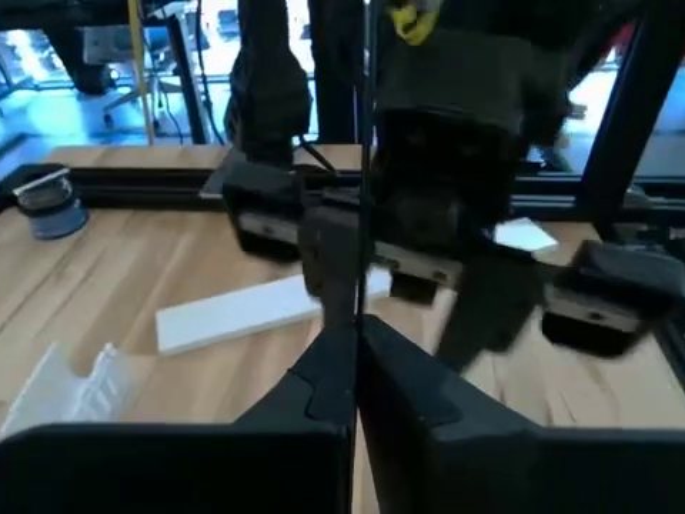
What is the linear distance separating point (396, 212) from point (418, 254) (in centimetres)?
2.7

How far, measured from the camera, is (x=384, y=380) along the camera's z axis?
75mm

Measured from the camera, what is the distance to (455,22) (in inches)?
6.68

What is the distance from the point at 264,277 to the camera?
0.479 meters

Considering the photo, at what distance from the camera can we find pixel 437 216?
0.583 feet

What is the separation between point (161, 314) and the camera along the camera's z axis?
16.86 inches

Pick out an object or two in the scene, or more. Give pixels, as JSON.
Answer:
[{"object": "thin black ziptie", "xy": [364, 213]}]

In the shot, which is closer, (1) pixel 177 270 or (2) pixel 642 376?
(2) pixel 642 376

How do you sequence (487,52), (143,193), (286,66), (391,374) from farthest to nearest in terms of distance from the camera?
(143,193)
(286,66)
(487,52)
(391,374)

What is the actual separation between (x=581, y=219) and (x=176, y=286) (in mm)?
458

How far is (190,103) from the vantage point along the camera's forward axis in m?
2.209

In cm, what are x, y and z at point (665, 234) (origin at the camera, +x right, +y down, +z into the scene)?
(35.8, -2.4, 53.8)

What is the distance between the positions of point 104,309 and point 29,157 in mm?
2963

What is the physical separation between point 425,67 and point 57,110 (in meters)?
3.958

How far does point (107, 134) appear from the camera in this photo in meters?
2.910

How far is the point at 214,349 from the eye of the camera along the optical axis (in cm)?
40.5

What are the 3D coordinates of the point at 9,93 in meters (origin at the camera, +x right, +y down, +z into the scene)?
(-2.707, -1.329, 3.534)

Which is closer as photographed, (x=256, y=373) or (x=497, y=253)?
(x=497, y=253)
